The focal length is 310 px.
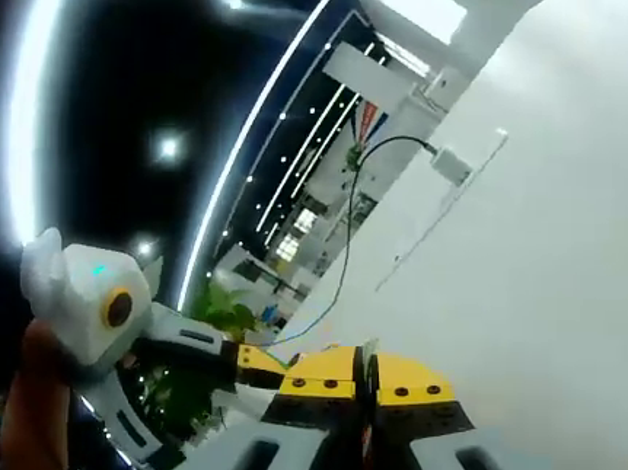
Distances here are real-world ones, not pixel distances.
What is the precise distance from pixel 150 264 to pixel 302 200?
2.720 m

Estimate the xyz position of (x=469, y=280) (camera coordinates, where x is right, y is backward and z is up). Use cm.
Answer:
(12.7, -23.0, -4.0)

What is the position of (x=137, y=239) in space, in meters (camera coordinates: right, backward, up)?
(-2.372, -3.635, -0.117)

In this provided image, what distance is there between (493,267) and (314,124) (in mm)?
5367

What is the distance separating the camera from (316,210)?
17.125 ft

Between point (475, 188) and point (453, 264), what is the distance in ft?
0.379

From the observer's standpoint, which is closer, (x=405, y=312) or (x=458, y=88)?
(x=405, y=312)

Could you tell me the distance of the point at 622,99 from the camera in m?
0.122

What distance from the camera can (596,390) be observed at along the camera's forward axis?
73 mm

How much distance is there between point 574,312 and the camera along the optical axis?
0.358ft

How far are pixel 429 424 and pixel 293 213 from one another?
17.228ft

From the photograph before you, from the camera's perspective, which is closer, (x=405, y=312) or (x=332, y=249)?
(x=405, y=312)

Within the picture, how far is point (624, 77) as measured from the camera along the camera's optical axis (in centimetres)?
12.4

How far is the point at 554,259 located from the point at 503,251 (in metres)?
0.061

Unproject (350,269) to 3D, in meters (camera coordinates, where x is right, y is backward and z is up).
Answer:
(0.090, -0.770, -0.088)

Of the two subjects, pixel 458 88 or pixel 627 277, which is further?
pixel 458 88

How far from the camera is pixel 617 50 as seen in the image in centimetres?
13.8

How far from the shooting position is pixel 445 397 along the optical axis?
7.2cm

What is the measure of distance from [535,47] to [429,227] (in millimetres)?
418

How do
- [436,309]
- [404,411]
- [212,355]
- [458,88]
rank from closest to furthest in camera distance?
[404,411] → [212,355] → [436,309] → [458,88]

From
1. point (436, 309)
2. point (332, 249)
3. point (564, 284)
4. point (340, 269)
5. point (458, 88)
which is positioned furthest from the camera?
point (332, 249)

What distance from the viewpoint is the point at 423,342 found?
241mm

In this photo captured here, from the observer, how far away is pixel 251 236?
18.122ft
